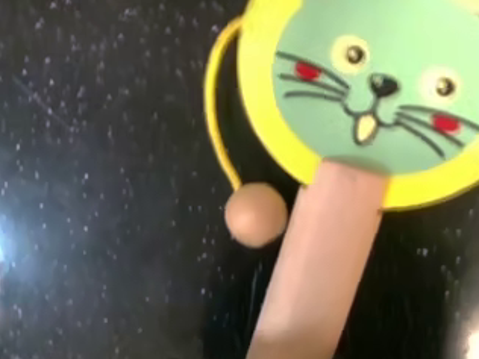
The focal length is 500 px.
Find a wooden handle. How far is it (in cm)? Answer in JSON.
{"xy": [337, 214], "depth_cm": 7.4}
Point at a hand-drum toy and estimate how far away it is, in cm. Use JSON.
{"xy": [397, 35], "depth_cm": 6.7}
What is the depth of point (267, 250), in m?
0.10
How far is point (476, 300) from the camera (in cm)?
8.9
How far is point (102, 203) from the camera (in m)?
0.10
